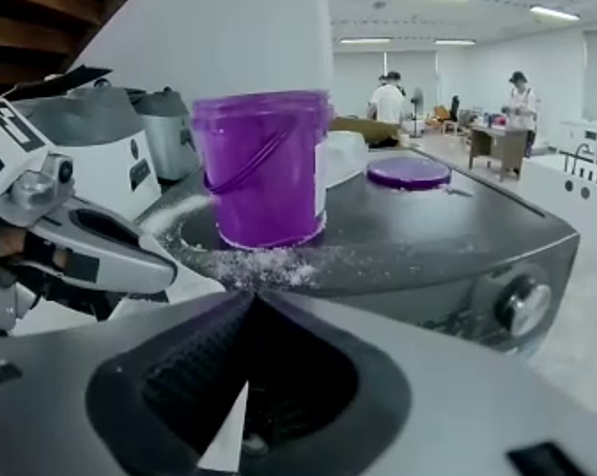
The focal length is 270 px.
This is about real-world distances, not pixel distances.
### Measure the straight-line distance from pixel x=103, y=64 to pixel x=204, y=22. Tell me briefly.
Best guess: 0.731 metres.

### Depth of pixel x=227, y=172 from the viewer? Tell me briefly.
About 0.253 metres.

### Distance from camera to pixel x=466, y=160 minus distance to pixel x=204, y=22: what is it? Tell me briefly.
3.303 metres, approximately.

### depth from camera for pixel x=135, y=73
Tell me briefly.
Looks like 1.237 metres.

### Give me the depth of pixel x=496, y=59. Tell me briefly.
Pixel x=496, y=59 sits about 4.306 metres away.

